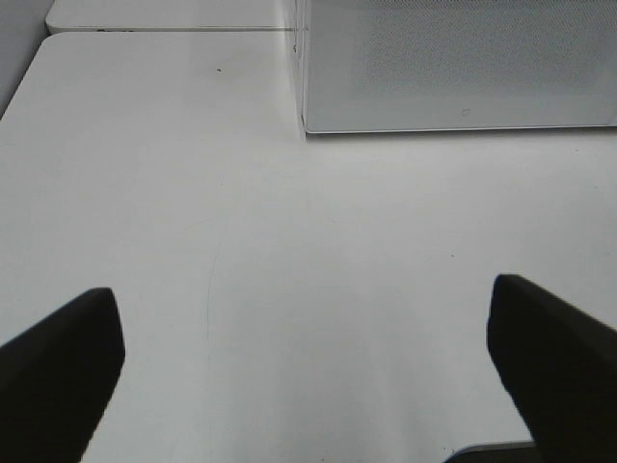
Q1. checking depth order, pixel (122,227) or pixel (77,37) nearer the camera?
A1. Pixel (122,227).

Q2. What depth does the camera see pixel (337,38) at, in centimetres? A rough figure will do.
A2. Approx. 44cm.

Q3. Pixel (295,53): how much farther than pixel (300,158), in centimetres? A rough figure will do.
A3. Approx. 10cm.

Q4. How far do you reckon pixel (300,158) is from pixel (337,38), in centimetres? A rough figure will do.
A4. Approx. 14cm.

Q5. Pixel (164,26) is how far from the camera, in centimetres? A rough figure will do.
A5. Approx. 71cm.

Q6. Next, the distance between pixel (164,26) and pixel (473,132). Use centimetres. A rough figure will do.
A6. Approx. 47cm.

